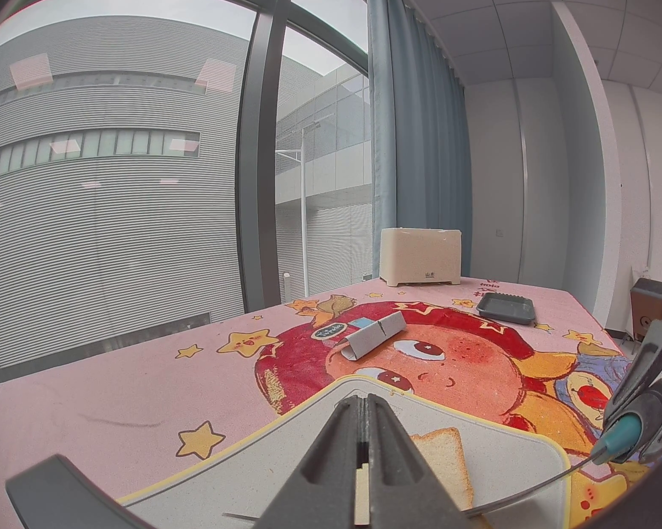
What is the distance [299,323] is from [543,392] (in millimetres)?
331

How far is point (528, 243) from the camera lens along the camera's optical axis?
1901 millimetres

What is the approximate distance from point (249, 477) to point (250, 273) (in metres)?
0.718

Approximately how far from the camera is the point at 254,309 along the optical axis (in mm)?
780

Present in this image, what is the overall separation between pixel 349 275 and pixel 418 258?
67.1 cm

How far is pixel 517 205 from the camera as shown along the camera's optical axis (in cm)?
194.7

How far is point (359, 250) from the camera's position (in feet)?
4.096

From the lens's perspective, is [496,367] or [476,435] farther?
[496,367]

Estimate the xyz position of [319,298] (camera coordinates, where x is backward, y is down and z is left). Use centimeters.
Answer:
(-48.9, 7.6, 2.6)

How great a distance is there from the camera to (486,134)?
80.90 inches

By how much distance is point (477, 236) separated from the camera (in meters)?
2.297

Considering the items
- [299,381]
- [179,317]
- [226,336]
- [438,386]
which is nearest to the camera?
[438,386]

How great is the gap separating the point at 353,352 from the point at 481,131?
10.074 ft

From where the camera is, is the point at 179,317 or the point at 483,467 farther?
the point at 179,317

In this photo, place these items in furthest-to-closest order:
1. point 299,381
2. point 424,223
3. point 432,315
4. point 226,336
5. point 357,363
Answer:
point 424,223
point 432,315
point 226,336
point 357,363
point 299,381

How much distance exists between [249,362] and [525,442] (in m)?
0.270

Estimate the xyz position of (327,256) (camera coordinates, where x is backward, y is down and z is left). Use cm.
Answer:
(-109.0, -3.7, 1.9)

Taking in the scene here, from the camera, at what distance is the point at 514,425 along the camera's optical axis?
0.351 feet

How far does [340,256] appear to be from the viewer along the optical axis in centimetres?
116.1

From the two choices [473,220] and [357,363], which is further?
[473,220]

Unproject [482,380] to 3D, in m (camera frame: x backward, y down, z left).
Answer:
(-0.167, 0.112, -0.146)

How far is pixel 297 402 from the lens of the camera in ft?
0.549

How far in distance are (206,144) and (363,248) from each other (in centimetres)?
92.4
